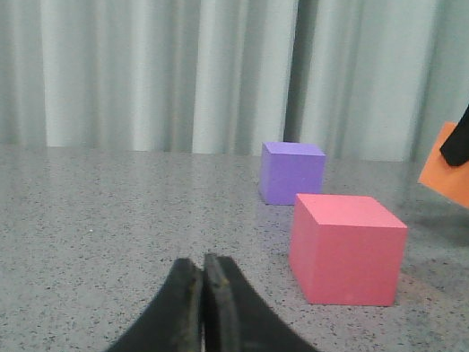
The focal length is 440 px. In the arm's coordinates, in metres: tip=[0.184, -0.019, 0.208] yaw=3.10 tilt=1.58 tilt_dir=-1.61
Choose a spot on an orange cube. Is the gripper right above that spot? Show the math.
Orange cube: at (463, 184)
Where the gripper would land: below the picture
Error right in the picture ≈ 0.234 m
Error up in the picture ≈ 0.261 m
Picture right, in the arm's axes = (cos(yaw), sin(yaw)) = (cos(3.10), sin(3.10)) = (-0.999, 0.042)
Picture up, in the arm's axes = (-sin(yaw), cos(yaw)) = (-0.042, -0.999)
Move = error right · picture right + error up · picture up = 0.234 · (-0.999, 0.042) + 0.261 · (-0.042, -0.999) = (-0.245, -0.251) m
Target = tip + move = (0.184, -0.019) + (-0.245, -0.251) = (-0.061, -0.270) m
Length of the move = √((-0.245)² + (-0.251)²) = 0.351 m
Lined up (within 0.02 m)? 0.351 ≥ 0.02, so no
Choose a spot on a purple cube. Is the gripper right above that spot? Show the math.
Purple cube: at (291, 165)
Where the gripper would land: below the picture
Error right in the picture ≈ 0.110 m
Error up in the picture ≈ 0.358 m
Picture right, in the arm's axes = (cos(yaw), sin(yaw)) = (cos(3.10), sin(3.10)) = (-0.999, 0.042)
Picture up, in the arm's axes = (-sin(yaw), cos(yaw)) = (-0.042, -0.999)
Move = error right · picture right + error up · picture up = 0.110 · (-0.999, 0.042) + 0.358 · (-0.042, -0.999) = (-0.125, -0.353) m
Target = tip + move = (0.184, -0.019) + (-0.125, -0.353) = (0.059, -0.372) m
Length of the move = √((-0.125)² + (-0.353)²) = 0.374 m
Lined up (within 0.02 m)? 0.374 ≥ 0.02, so no
